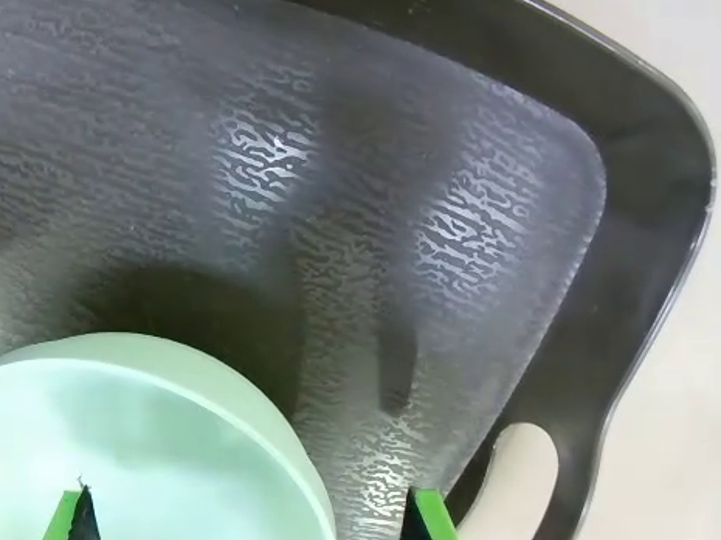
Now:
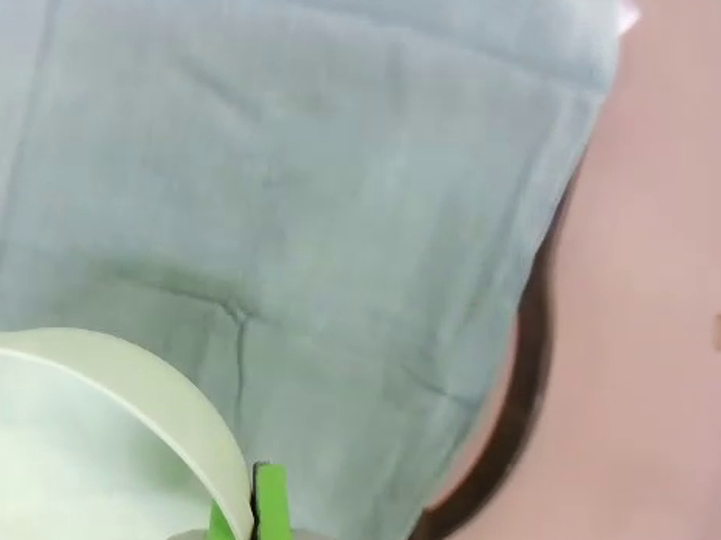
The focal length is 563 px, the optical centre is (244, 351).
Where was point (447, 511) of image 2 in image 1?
out of view
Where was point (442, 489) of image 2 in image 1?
out of view
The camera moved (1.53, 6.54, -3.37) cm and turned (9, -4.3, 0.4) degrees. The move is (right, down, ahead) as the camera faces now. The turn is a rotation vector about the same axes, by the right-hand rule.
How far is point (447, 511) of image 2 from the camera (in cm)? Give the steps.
In image 1: out of view, so can't triangulate
Depth ≈ 18.5 cm
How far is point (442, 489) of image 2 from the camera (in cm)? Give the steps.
In image 1: out of view, so can't triangulate
Depth ≈ 19.1 cm
